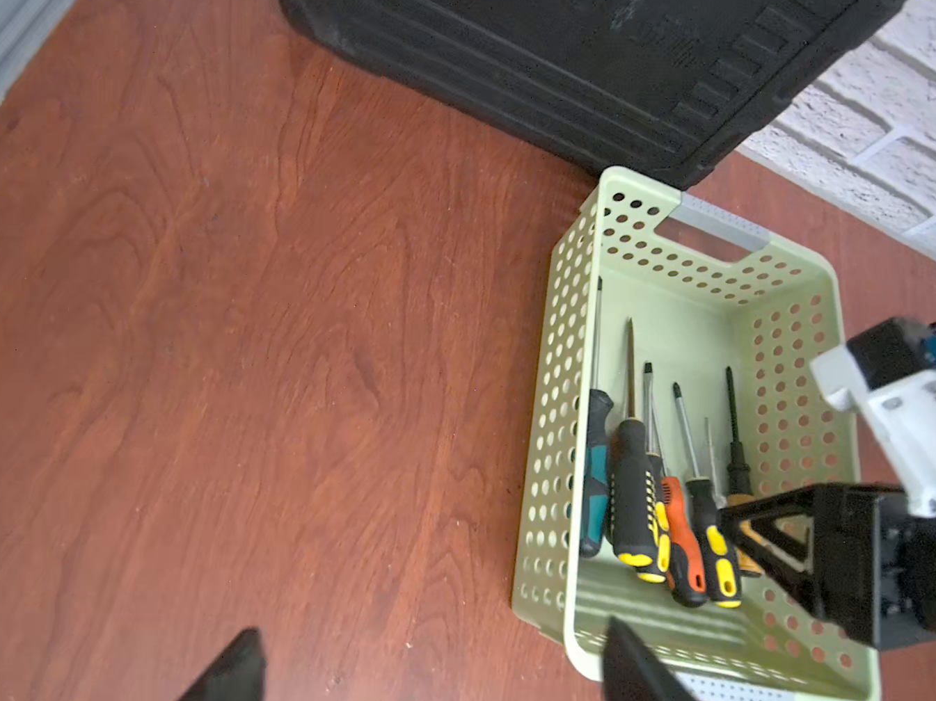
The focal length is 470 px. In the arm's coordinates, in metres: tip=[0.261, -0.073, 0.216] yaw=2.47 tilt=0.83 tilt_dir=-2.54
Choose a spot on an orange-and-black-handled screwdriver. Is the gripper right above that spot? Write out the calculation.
Orange-and-black-handled screwdriver: at (677, 544)
Spot straight below the gripper: (338, 565)
Offset right in the picture ≈ 0.231 m
Offset up in the picture ≈ 0.008 m
Picture right, in the arm's axes = (cos(yaw), sin(yaw)) = (cos(2.47), sin(2.47)) = (-0.783, 0.622)
Picture up, in the arm's axes = (-sin(yaw), cos(yaw)) = (-0.622, -0.783)
Move = offset right × picture right + offset up × picture up = 0.231 × (-0.783, 0.622) + 0.008 × (-0.622, -0.783) = (-0.186, 0.137) m
Target = tip + move = (0.261, -0.073) + (-0.186, 0.137) = (0.075, 0.064) m
Length of the move = √((-0.186)² + 0.137²) = 0.231 m
Lined up (within 0.02 m)? 0.231 ≥ 0.02, so no
